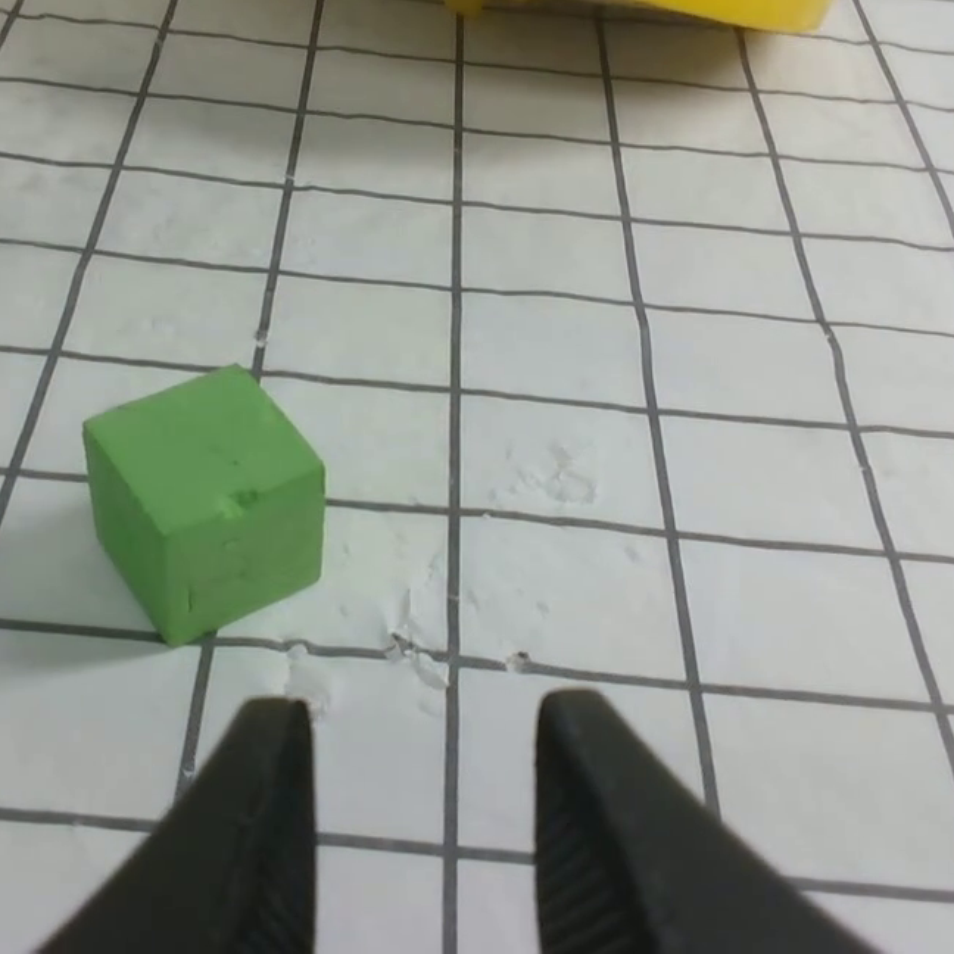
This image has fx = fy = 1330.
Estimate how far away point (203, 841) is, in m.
0.089
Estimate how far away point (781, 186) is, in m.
0.390
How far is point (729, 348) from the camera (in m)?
0.334
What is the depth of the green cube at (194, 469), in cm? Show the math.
Physical span ≈ 4.6 cm
Edges: (156, 393), (263, 606)
Apparent span = √((263 − 156)² + (606 − 393)²) = 238 px
Depth = focal length × physical span ÷ apparent span = 1330 × 4.6 ÷ 238 = 25.7 cm
